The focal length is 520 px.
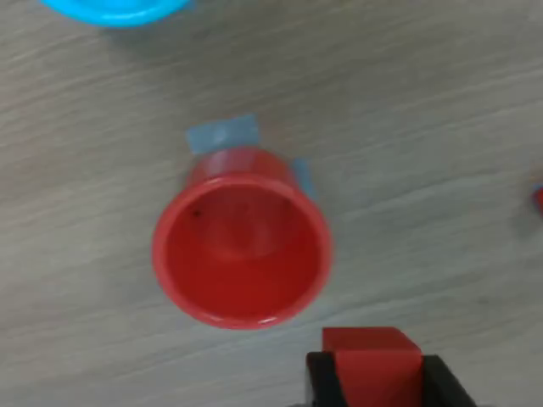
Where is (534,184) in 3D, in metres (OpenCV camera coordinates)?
(0.174, -0.014, 0.346)

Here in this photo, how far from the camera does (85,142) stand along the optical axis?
320 millimetres

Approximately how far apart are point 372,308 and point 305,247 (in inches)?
3.90

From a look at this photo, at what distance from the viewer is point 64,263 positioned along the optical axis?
0.35 metres

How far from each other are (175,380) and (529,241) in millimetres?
277

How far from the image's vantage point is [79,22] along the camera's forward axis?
0.29 meters

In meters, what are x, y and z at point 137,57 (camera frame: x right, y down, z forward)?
(-0.076, -0.085, 0.301)

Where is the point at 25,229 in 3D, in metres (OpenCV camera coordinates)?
(-0.160, 0.016, 0.342)

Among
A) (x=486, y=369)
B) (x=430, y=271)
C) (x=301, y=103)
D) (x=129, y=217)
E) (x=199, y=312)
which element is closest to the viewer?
(x=199, y=312)

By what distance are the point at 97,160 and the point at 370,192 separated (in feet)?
0.57

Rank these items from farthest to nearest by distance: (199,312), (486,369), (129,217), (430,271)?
(486,369) > (430,271) > (129,217) > (199,312)

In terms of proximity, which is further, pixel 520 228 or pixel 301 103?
pixel 520 228

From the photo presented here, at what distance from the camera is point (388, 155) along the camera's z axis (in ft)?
1.09

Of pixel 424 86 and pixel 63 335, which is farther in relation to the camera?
pixel 63 335

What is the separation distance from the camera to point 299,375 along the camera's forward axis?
1.318 ft

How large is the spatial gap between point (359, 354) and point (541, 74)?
0.25 meters

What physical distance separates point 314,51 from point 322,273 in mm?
129

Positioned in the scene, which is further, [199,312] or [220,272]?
[220,272]

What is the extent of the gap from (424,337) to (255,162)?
0.658 feet

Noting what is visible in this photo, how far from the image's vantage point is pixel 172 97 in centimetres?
31.1

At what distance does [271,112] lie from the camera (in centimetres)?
31.8

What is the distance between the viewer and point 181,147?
1.062ft

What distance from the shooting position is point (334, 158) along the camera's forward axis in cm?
33.2
